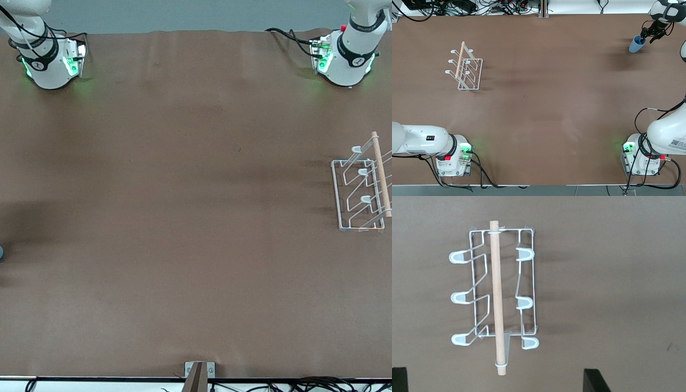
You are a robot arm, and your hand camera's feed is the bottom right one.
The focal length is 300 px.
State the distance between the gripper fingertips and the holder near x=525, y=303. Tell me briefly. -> 32.0 centimeters away.
